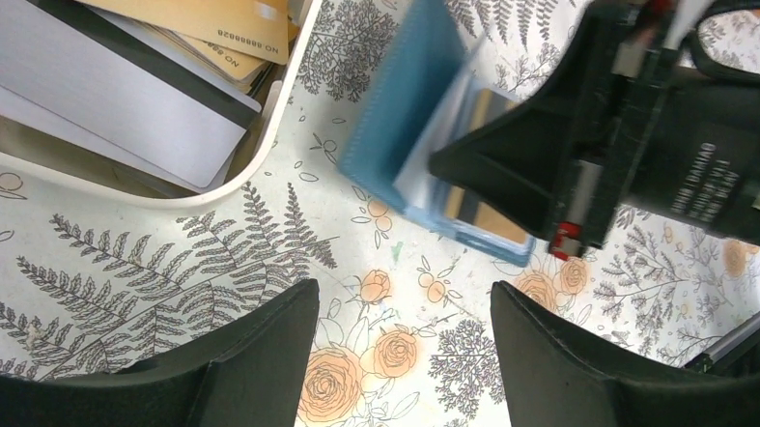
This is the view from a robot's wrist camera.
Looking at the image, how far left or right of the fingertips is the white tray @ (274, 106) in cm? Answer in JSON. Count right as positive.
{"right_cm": -4.2}
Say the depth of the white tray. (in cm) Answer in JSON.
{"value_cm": 13.2}
